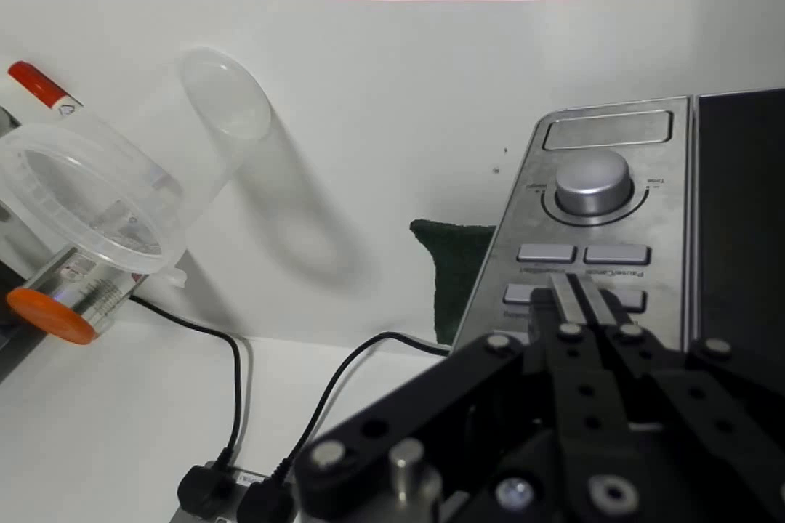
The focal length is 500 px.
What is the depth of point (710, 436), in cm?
8.4
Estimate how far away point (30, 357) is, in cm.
81.6
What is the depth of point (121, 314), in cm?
76.6
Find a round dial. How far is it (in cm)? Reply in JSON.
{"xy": [592, 178], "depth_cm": 20.6}
